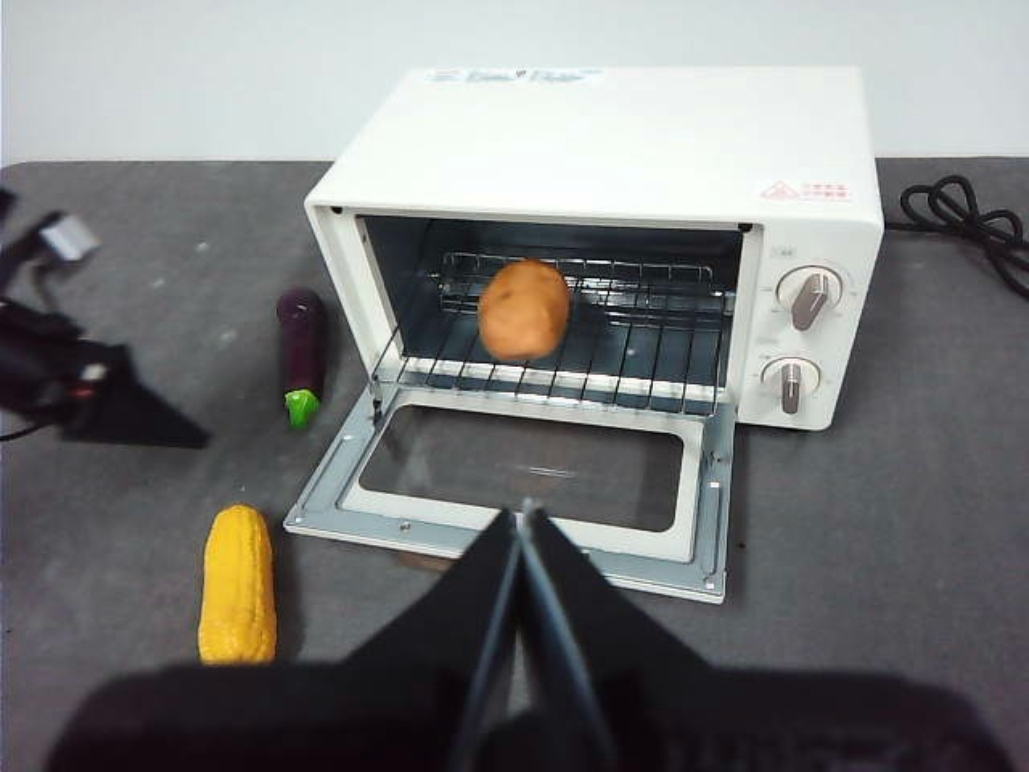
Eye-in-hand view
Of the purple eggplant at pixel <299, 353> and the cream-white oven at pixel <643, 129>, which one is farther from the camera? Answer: The purple eggplant
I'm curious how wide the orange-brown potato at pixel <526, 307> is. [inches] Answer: 2.6 in
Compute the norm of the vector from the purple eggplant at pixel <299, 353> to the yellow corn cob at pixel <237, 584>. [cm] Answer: 23.1 cm
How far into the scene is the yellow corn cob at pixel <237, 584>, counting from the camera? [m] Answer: 0.470 m
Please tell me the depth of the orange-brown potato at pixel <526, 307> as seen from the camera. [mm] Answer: 494 mm
